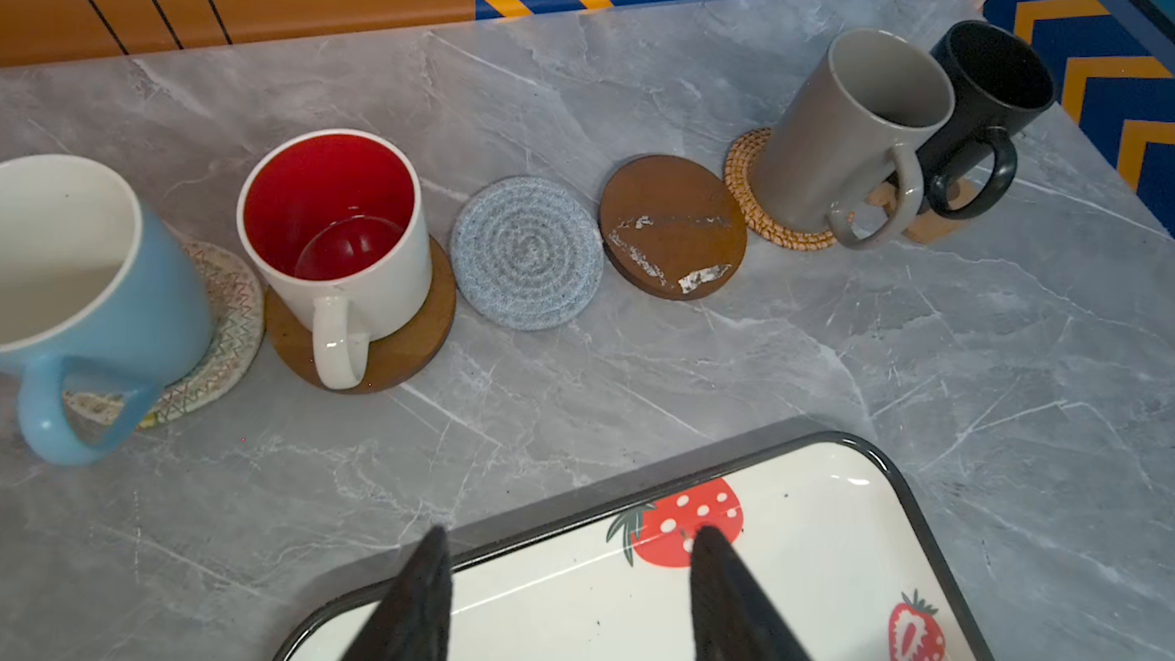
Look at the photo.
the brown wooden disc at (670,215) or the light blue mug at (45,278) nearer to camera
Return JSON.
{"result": "light blue mug"}
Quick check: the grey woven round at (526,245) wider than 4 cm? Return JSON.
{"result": true}
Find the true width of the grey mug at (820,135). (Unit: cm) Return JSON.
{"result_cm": 8.7}
